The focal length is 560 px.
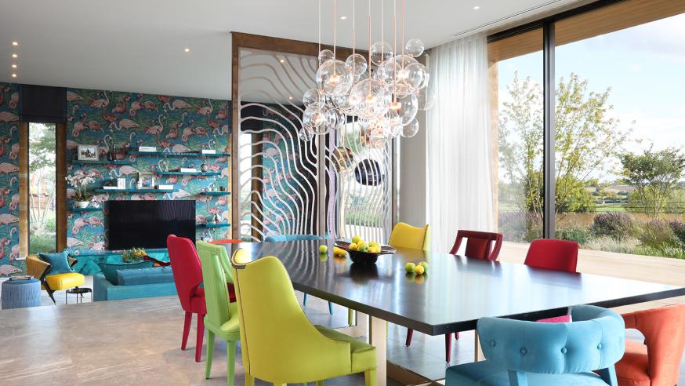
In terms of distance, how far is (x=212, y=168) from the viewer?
1075 centimetres

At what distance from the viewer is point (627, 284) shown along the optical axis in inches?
104

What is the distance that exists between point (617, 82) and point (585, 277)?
3.16 m

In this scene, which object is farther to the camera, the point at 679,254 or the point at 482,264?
the point at 679,254

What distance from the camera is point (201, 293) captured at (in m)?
3.77

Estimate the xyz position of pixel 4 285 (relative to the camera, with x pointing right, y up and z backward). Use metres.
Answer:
(-3.72, -1.02, -6.18)

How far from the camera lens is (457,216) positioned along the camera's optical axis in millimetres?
6603

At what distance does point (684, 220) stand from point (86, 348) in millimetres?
4916

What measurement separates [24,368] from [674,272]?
5.10 metres

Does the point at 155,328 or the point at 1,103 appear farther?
the point at 1,103

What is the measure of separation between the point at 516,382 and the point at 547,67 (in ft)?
15.2

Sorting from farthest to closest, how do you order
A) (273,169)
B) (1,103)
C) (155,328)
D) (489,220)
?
1. (273,169)
2. (1,103)
3. (489,220)
4. (155,328)

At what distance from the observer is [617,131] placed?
529 centimetres

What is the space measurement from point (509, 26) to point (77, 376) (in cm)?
523

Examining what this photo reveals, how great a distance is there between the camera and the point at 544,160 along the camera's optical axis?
5.70 m

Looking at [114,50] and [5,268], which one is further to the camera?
[5,268]

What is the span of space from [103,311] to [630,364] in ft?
15.2

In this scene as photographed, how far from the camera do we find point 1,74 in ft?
27.4

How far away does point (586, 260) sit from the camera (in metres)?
5.52

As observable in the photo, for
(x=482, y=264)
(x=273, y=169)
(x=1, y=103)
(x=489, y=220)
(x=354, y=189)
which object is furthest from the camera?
(x=273, y=169)

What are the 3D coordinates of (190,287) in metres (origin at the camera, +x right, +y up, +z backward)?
(-1.02, -0.63, -3.74)

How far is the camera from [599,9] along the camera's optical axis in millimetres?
5180

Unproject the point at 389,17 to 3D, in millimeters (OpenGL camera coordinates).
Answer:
(474, 1750, -5590)
